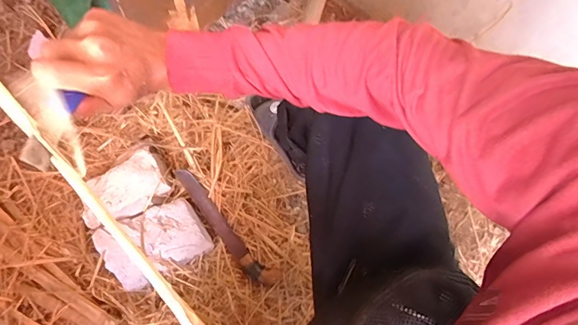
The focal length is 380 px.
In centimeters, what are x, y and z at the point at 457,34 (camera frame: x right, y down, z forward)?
(39.5, -29.9, 89.2)

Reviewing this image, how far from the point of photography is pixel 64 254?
0.827m

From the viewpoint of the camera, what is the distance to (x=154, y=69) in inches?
13.85

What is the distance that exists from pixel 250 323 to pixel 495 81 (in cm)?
66.6

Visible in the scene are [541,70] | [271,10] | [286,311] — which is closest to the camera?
[541,70]

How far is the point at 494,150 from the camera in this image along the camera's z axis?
10.82 inches

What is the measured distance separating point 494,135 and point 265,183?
65.9 centimetres

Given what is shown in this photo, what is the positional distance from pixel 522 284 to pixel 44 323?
87.7 centimetres

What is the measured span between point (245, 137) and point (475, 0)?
0.575m

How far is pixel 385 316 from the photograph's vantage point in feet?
1.217

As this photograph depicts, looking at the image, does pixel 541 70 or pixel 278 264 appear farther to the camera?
pixel 278 264

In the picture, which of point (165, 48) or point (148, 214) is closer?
point (165, 48)

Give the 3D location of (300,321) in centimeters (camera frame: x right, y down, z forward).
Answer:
(2.4, 32.4, 77.4)

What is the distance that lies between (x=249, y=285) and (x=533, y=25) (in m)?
0.791

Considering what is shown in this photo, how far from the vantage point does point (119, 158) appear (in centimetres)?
86.2

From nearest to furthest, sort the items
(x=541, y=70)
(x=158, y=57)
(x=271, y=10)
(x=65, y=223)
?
(x=541, y=70), (x=158, y=57), (x=65, y=223), (x=271, y=10)

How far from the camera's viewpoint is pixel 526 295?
24.9 cm

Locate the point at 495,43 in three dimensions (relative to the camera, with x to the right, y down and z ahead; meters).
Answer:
(0.467, -0.270, 0.858)

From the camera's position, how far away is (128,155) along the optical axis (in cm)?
86.1

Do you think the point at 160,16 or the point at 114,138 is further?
the point at 114,138

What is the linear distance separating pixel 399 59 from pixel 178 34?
20.5 cm

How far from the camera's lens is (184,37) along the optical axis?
0.361 meters

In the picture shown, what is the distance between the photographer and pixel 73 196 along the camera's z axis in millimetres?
897
